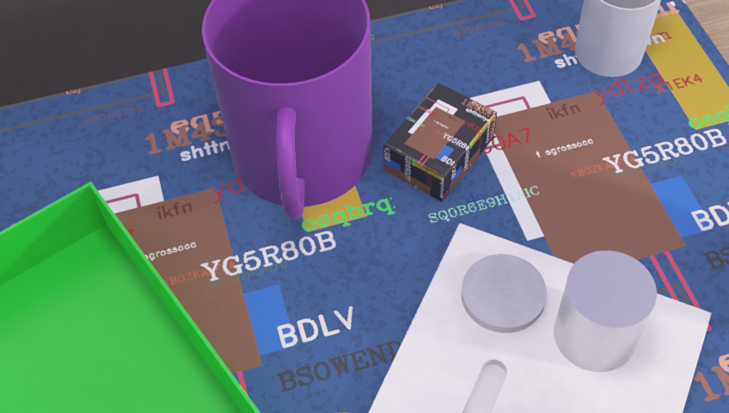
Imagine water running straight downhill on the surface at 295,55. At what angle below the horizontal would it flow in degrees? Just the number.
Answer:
89
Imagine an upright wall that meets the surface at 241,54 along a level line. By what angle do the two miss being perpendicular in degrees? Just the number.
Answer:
89
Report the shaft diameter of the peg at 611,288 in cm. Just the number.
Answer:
4.7
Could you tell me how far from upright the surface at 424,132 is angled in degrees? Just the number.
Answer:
90
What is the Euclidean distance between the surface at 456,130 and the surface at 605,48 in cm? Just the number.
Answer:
12.4
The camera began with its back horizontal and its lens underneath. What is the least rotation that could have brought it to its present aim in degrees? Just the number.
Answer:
35
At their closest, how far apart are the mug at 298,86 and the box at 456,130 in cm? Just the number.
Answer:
1.0
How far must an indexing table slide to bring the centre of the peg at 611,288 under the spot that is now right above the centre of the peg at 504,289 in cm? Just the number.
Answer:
5.6
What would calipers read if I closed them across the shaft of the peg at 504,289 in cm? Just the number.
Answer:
4.9
